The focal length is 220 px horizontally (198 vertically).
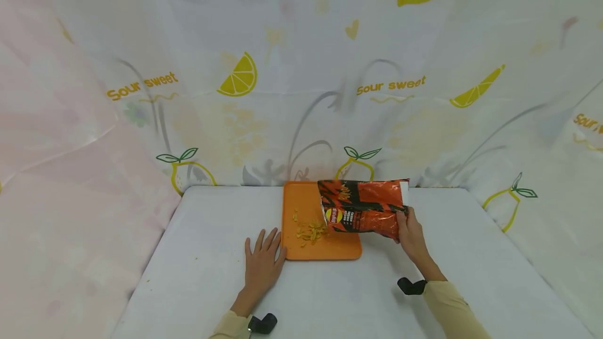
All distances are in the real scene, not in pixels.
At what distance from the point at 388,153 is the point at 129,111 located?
0.683 metres

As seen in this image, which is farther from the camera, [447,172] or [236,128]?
[447,172]

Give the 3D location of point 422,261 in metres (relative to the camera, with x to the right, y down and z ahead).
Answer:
(0.238, 0.211, 0.457)

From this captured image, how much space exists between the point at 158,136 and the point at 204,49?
0.289 meters

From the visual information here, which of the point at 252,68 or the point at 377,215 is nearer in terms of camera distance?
the point at 252,68

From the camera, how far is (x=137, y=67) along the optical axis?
1.507 feet

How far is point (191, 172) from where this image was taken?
0.702 meters

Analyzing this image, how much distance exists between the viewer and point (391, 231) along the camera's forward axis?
1.722 feet

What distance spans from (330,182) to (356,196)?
7.7 cm

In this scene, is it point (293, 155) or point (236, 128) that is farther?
point (293, 155)

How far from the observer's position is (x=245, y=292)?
0.449 meters

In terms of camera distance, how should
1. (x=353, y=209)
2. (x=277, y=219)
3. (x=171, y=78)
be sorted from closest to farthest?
(x=171, y=78), (x=353, y=209), (x=277, y=219)

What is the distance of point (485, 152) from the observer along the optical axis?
69.0cm

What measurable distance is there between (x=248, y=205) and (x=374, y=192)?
1.237 feet

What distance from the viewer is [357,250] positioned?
0.576 metres

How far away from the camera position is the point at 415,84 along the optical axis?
1.703 ft

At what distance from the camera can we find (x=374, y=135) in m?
0.635

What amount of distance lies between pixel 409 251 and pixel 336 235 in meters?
0.192

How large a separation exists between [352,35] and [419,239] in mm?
494

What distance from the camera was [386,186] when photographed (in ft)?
1.740

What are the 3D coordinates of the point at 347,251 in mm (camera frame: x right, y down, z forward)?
(103, 236, 573)

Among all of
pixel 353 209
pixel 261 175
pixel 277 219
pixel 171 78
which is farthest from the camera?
pixel 261 175

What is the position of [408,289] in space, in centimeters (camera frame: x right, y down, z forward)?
(20.9, 27.6, 45.8)
